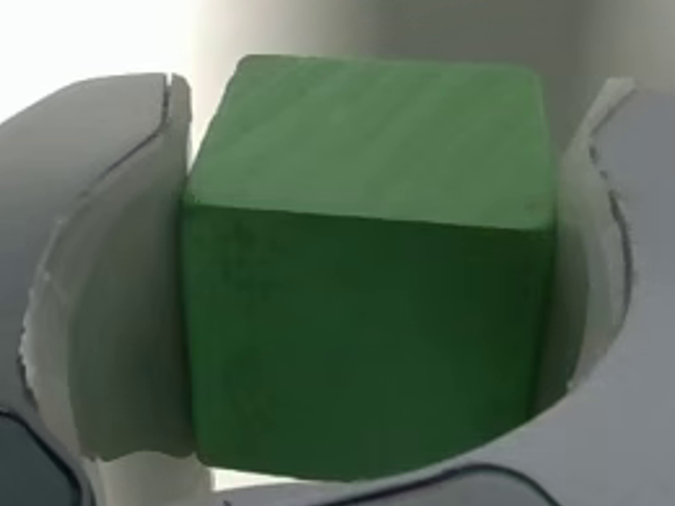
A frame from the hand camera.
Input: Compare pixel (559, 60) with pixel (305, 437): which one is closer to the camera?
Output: pixel (305, 437)
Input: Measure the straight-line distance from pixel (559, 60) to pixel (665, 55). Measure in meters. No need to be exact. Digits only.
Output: 0.02
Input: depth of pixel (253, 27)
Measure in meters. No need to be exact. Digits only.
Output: 0.22
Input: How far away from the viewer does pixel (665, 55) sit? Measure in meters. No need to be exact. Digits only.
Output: 0.22
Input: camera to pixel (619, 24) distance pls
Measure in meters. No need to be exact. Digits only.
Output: 0.21
